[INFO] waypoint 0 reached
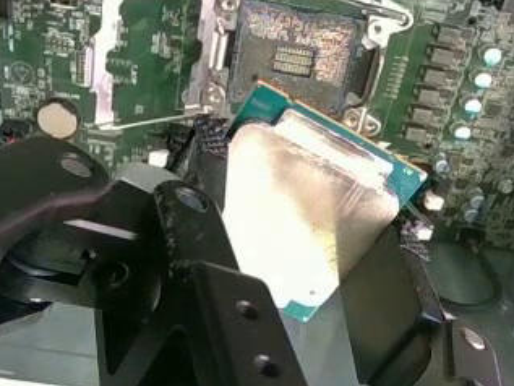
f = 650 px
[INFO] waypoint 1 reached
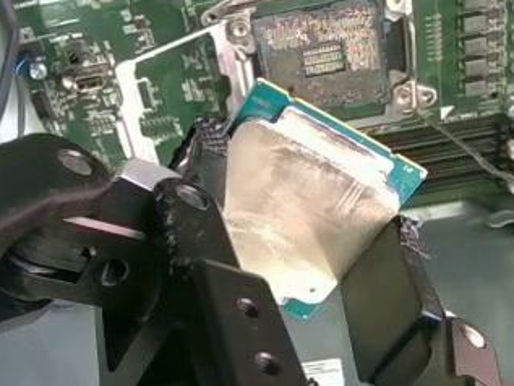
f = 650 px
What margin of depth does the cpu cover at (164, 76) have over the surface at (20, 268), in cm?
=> roughly 21.4 cm
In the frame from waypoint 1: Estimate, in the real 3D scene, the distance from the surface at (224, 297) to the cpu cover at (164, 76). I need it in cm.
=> roughly 24.1 cm
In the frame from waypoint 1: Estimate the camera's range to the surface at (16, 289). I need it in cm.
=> roughly 9.8 cm
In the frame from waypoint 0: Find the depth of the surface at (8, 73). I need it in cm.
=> roughly 32.5 cm
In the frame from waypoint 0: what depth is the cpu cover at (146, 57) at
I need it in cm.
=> roughly 32.0 cm
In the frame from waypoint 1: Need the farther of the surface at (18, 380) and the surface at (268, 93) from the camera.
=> the surface at (18, 380)
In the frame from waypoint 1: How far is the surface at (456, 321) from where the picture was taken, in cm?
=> roughly 12.1 cm
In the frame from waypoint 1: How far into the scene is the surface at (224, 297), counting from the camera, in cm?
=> roughly 8.6 cm
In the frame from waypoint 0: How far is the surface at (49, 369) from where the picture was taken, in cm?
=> roughly 23.7 cm
